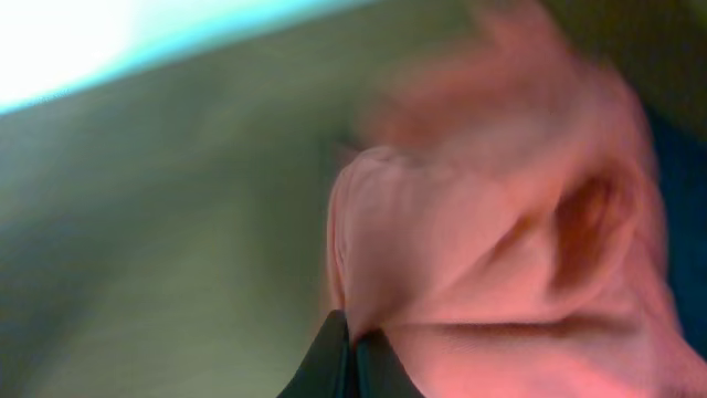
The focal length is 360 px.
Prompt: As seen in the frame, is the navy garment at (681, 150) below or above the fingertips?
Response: above

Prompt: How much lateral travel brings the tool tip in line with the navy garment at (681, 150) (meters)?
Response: right: 0.274 m

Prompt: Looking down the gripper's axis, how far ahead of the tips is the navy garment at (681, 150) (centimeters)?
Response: 21.6 cm

